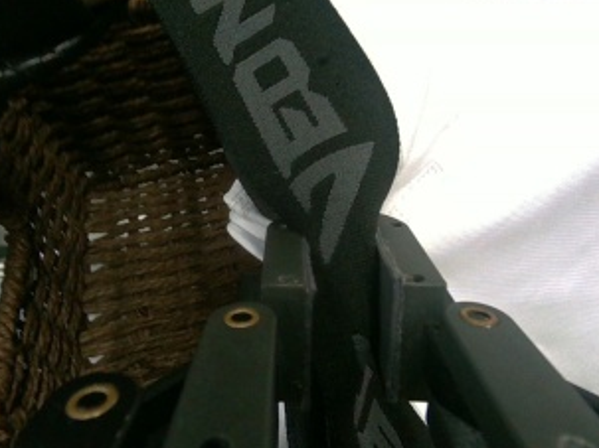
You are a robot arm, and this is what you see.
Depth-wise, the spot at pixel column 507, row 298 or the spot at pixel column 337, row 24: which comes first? The spot at pixel column 337, row 24.
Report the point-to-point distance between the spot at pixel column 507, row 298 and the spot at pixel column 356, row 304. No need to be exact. About 0.15 metres.
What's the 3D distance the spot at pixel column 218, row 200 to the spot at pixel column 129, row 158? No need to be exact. About 0.06 metres.
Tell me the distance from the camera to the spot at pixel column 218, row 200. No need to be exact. About 0.27 metres.
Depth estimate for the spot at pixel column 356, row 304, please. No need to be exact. About 0.08 metres.
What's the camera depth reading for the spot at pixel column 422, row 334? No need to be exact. About 0.07 metres.
